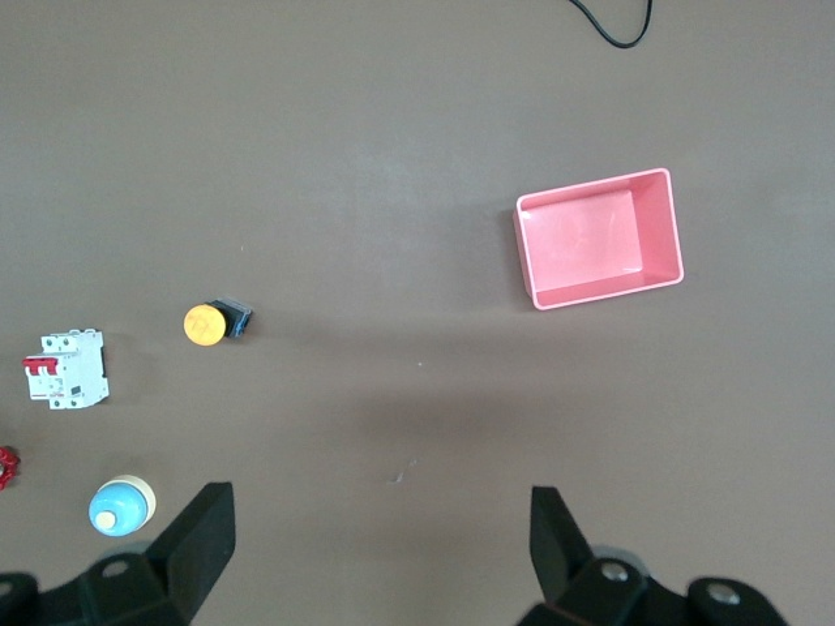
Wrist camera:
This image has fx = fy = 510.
Along the approach direction, how far must the gripper still advance to reach the pink box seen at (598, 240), in inches? Number only.
15.3

the yellow button less than 30in from the end effector fingertips
Answer yes or no.
Yes.

lateral offset of the pink box from the gripper fingers, in inches? Number only. Count right as positive.
8.1

